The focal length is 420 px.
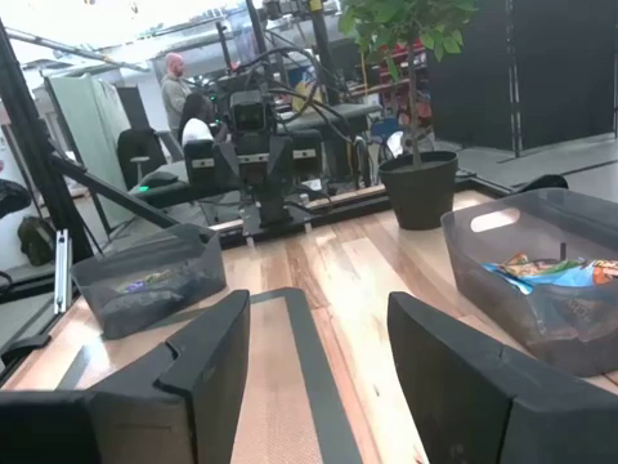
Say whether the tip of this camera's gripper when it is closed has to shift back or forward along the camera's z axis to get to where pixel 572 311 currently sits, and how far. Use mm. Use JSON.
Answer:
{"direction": "forward", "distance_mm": 190}

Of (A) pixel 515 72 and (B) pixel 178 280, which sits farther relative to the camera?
(A) pixel 515 72

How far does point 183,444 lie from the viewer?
0.054 meters

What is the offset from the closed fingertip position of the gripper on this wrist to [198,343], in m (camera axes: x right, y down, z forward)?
(-0.022, 0.000, -0.037)

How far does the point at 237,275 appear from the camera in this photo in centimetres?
64.2

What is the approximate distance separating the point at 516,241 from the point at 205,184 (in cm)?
39.7

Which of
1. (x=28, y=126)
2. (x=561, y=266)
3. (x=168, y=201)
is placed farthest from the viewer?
(x=168, y=201)

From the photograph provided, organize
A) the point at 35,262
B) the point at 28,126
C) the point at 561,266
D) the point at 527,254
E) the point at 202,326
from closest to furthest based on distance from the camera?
the point at 202,326 → the point at 561,266 → the point at 527,254 → the point at 28,126 → the point at 35,262

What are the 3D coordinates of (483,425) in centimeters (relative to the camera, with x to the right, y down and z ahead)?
(2.7, 3.1, 6.7)

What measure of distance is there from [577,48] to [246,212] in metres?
3.949

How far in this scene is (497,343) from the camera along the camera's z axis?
78 millimetres

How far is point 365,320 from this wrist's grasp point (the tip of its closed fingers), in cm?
35.4

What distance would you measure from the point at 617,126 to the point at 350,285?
4.400 metres

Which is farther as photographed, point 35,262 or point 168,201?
point 35,262

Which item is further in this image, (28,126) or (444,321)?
(28,126)

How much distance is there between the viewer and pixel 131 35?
417.4 cm

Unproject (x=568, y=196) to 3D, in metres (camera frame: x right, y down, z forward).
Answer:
(0.279, -0.038, 0.469)

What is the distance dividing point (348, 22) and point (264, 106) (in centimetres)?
16.7

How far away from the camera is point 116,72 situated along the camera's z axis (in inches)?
168.34

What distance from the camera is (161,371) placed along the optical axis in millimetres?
62

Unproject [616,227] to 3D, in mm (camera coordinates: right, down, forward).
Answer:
(299, -4, 427)

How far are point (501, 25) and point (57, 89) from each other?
3.791 m

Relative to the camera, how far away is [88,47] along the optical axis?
13.593ft

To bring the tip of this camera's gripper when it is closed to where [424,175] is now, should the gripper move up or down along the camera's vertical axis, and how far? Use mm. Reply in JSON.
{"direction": "up", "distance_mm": 100}

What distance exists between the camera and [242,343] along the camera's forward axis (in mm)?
90

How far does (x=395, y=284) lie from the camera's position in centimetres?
51.0

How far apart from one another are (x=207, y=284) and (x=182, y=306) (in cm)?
4.5
